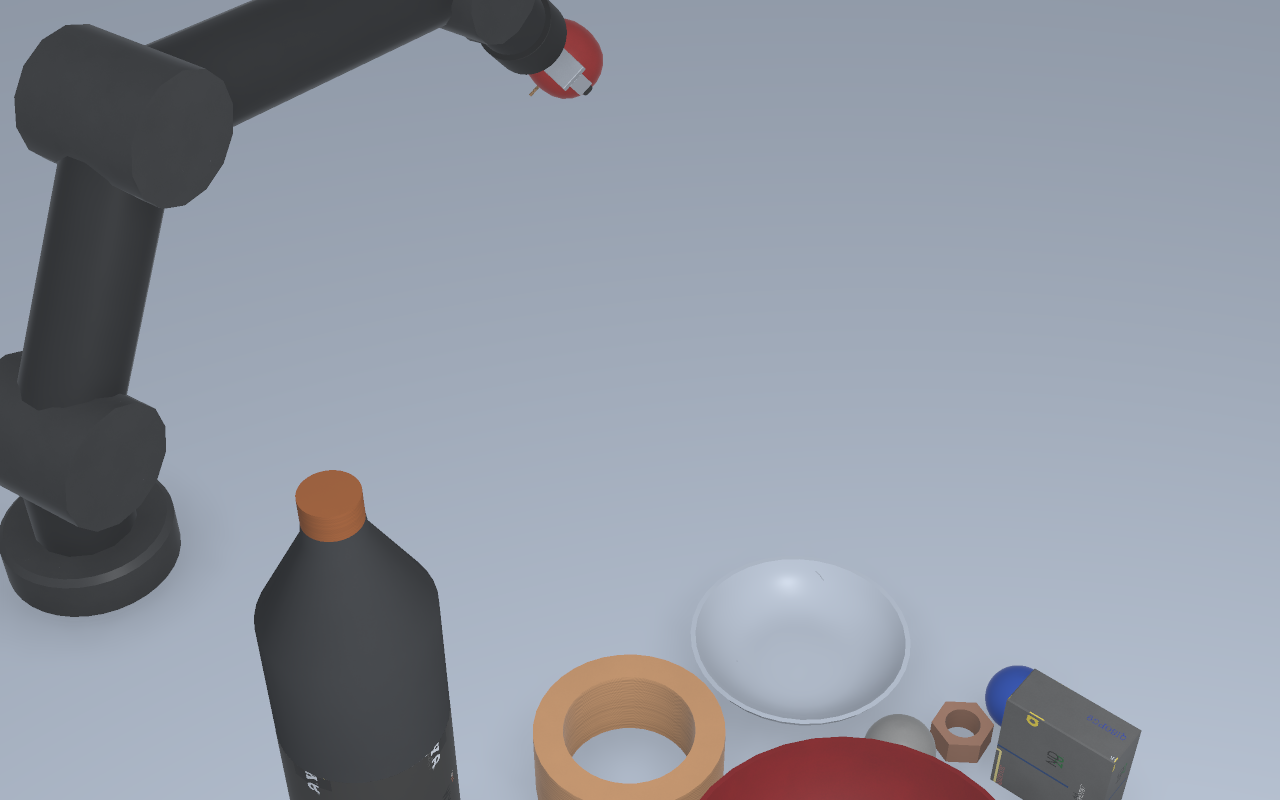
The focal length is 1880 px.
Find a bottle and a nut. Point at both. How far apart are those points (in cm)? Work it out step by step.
Bottle: pixel (355, 658), depth ≈ 86.3 cm
Nut: pixel (965, 720), depth ≈ 113.0 cm
Gap across the image ≈ 33.5 cm
Depth gap = 113.0 - 86.3 = 26.7 cm
Straight-line distance = √(gap across the image² + depth gap²) = √(33.5² + 26.7²) = 42.8 cm
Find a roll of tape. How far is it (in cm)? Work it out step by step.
Pixel: (628, 705)
Edges: (533, 727), (724, 727)
Size in pixels = 724 - 533 = 191 px
Actual size ≈ 10.9 cm
Depth = focal length · actual size / size in pixels = 1880 · 10.9 / 191 = 107.3 cm
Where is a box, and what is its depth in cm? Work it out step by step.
Pixel: (1061, 745)
Edges: (1003, 718), (1124, 789)
Size in pixels = √((1124 - 1003)² + (789 - 718)²) = 140 px
Actual size ≈ 7.7 cm
Depth = focal length · actual size / size in pixels = 1880 · 7.7 / 140 = 103.4 cm
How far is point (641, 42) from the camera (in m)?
1.712
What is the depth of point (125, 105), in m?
1.057
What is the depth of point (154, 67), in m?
1.071
